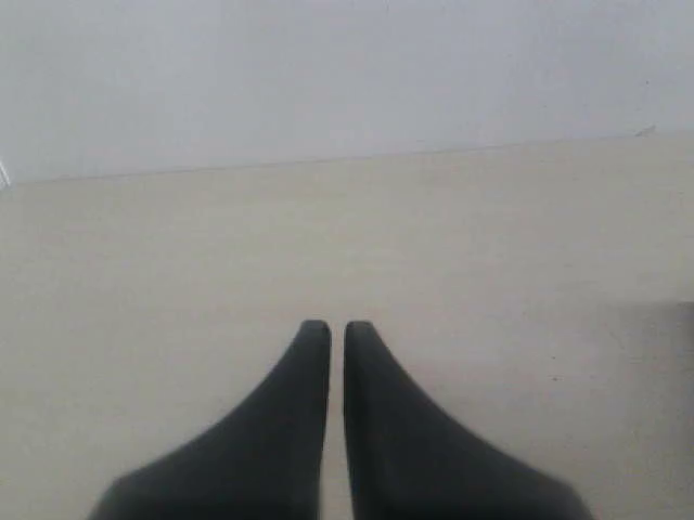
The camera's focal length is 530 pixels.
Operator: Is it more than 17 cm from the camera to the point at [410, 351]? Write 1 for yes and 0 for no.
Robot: 1
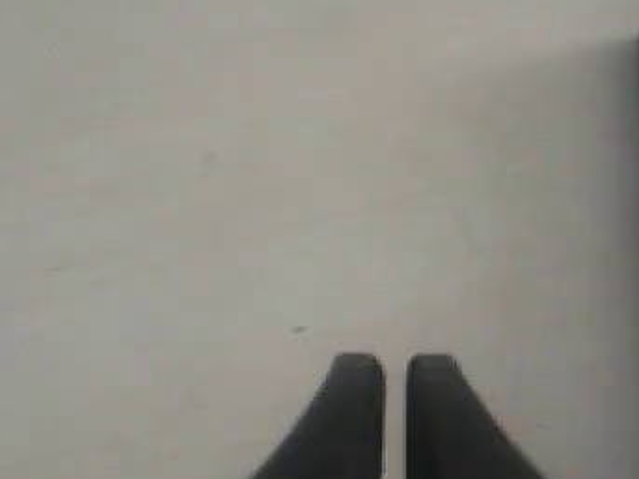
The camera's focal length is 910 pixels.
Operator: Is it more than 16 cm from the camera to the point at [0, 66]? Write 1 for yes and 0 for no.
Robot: 1
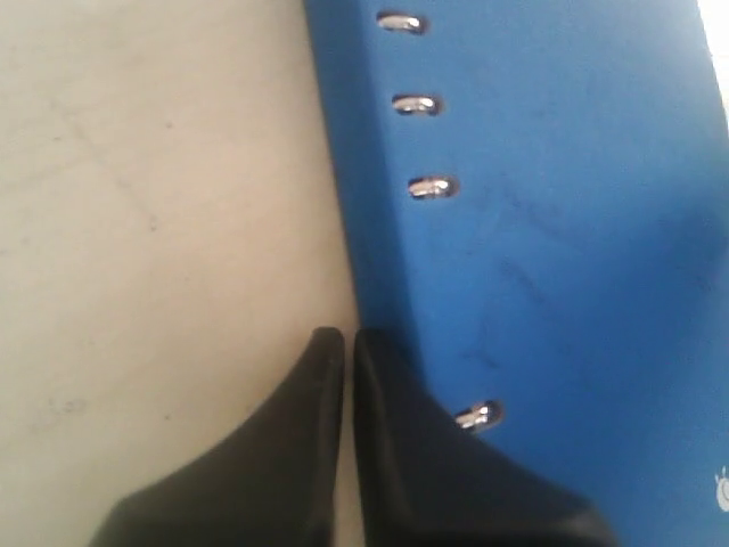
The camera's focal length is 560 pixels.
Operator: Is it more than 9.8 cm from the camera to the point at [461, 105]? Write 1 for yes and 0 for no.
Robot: 1
